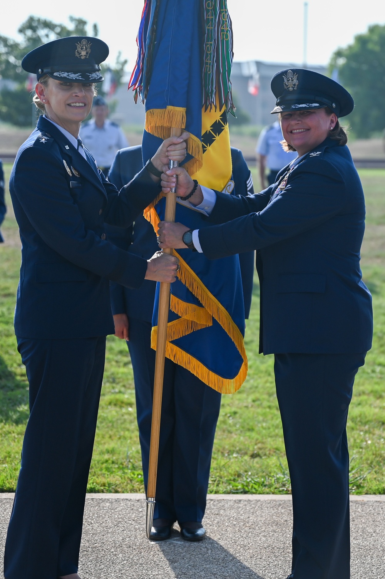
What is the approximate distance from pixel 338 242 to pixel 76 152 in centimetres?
122

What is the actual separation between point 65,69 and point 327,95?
115 cm

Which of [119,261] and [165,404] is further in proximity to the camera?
[165,404]

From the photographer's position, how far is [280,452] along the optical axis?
480 centimetres

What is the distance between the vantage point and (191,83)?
3381mm

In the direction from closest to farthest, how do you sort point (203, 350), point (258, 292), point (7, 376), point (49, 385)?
1. point (49, 385)
2. point (203, 350)
3. point (7, 376)
4. point (258, 292)

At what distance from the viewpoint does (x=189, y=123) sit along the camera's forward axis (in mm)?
3422

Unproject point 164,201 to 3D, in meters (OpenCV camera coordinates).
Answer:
(-0.15, -0.46, 3.60)

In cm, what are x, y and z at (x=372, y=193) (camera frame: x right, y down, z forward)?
(489, -260, 1858)

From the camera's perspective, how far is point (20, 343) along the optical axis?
3.03 m

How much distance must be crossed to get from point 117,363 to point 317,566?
405 cm

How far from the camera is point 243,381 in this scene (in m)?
3.55

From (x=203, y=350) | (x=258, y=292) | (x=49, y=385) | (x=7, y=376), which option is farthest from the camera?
(x=258, y=292)

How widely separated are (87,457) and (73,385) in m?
0.45

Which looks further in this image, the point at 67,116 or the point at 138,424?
the point at 138,424

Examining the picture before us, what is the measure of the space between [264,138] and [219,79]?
23.2 ft

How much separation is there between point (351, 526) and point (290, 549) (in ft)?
1.39

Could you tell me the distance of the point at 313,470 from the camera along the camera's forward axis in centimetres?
304

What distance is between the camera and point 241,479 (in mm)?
4336

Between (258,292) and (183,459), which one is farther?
(258,292)

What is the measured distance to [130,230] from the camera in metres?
3.89

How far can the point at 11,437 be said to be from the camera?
4.88 meters

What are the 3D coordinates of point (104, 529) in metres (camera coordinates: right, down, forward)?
(-0.47, 1.27, 3.63)
